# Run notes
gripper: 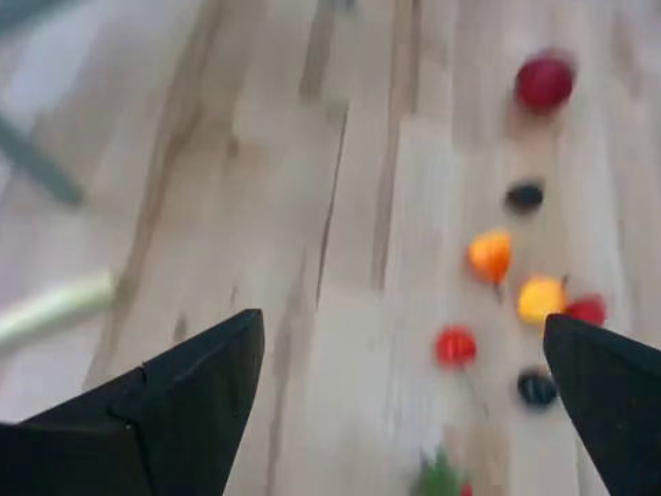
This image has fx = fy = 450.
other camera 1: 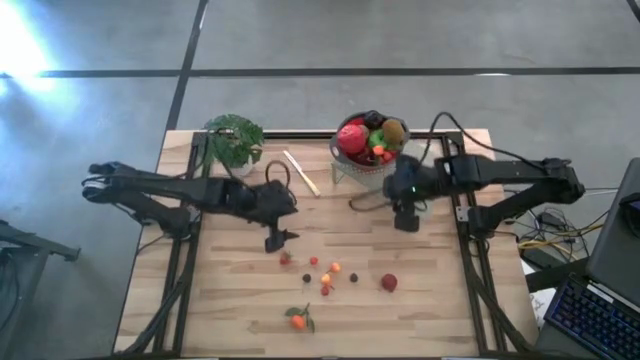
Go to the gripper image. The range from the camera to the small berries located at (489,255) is 11 in.
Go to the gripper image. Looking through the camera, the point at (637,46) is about 16 in away.
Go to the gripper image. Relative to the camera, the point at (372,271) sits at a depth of 12 in.
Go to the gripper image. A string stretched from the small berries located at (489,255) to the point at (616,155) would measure 7 in.
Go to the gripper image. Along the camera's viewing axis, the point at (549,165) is 14 in out.
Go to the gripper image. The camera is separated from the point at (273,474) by 10 in.
